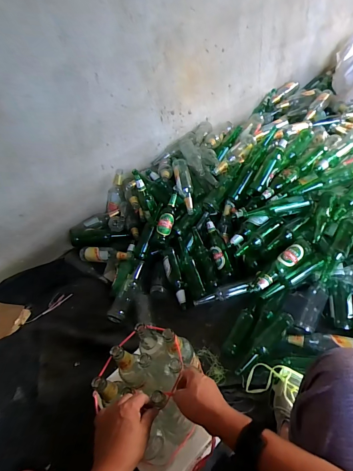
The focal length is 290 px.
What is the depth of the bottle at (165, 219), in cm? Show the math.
Opposite edges: (175, 190), (160, 240)
Actual size ≈ 22.0 cm
Size in the image = √((175 − 160)² + (240 − 190)²) = 52 px
Depth = focal length × actual size ÷ size in the image = 290 × 22.0 ÷ 52 = 122.7 cm
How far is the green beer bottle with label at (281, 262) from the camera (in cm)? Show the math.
Opposite edges: (253, 289), (308, 243)
Actual size ≈ 25.1 cm
Size in the image = √((308 − 253)² + (289 − 243)²) = 72 px
Depth = focal length × actual size ÷ size in the image = 290 × 25.1 ÷ 72 = 101.1 cm
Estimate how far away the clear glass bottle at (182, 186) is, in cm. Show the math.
Opposite edges: (178, 158), (189, 214)
Actual size ≈ 25.5 cm
Size in the image = √((189 − 178)² + (214 − 158)²) = 57 px
Depth = focal length × actual size ÷ size in the image = 290 × 25.5 ÷ 57 = 129.7 cm
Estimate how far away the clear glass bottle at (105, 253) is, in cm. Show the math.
Opposite edges: (79, 254), (131, 254)
Actual size ≈ 22.0 cm
Size in the image = 131 − 79 = 52 px
Depth = focal length × actual size ÷ size in the image = 290 × 22.0 ÷ 52 = 122.7 cm
